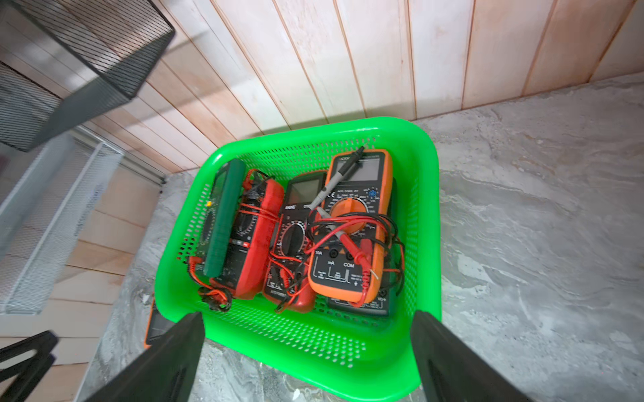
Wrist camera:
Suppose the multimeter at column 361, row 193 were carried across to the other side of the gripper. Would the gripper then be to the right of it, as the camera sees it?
yes
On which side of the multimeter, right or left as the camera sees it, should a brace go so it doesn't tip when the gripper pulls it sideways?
left
